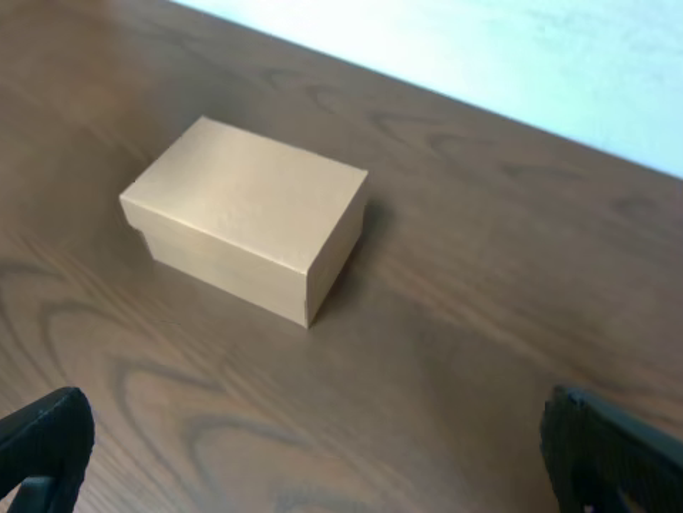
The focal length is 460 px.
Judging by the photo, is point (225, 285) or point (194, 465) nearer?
point (194, 465)

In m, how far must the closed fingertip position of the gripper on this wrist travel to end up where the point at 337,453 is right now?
0.323

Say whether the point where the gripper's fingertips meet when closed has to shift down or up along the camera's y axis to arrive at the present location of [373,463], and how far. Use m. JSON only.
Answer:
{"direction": "down", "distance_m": 0.138}

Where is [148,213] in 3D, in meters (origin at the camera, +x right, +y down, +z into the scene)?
(-0.176, -0.039, 0.409)

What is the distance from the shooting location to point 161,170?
1.422ft

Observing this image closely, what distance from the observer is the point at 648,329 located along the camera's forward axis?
47.0 cm

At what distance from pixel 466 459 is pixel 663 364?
0.716 feet

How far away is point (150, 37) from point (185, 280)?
20.38 inches

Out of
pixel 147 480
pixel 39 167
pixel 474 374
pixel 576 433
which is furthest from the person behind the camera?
pixel 39 167

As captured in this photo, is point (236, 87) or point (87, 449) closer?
point (87, 449)

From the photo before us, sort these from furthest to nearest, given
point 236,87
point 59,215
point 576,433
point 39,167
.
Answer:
point 236,87, point 39,167, point 59,215, point 576,433

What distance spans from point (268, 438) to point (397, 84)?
0.539 metres

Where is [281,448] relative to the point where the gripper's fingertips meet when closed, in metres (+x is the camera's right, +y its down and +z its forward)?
(-0.046, 0.128, 0.295)

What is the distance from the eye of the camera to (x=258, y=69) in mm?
720

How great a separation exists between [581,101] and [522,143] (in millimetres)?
83

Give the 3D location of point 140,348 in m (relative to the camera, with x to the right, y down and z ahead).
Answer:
(-0.196, 0.089, 0.436)

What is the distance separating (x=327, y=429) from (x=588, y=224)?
38.2cm

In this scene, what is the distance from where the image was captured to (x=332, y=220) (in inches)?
15.92

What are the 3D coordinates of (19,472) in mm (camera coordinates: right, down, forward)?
(-52, 35, 70)

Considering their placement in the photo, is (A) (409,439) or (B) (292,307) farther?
(B) (292,307)

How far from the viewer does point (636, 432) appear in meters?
0.074

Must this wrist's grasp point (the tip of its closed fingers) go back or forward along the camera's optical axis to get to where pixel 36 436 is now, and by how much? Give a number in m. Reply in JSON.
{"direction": "back", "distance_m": 0.021}

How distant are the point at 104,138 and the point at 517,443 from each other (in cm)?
61.0

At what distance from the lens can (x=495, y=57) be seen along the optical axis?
0.625m

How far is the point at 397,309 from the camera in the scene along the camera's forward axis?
474mm

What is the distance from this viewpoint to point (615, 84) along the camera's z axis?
0.575 meters

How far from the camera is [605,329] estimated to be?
0.469m
